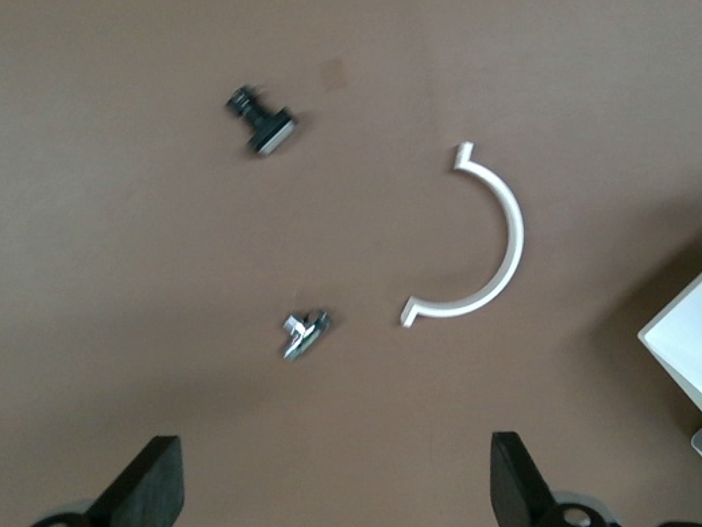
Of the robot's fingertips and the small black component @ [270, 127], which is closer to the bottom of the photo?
the robot's fingertips
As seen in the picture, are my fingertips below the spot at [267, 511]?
no
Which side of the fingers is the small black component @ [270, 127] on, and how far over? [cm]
8.8 centimetres to the left
